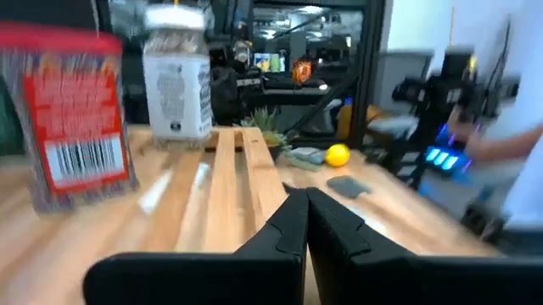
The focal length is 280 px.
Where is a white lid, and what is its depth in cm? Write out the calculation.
Location: (165, 15)
Edges: (145, 16), (203, 17)
Apparent span = sqrt((203 - 145)^2 + (17 - 16)^2) = 58 px
Actual span ≈ 4.5 cm
Depth = focal length * actual span / apparent span = 280 * 4.5 / 58 = 21.7 cm
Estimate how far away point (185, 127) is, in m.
0.231
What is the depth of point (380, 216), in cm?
43.3
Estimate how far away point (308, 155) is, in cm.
66.8
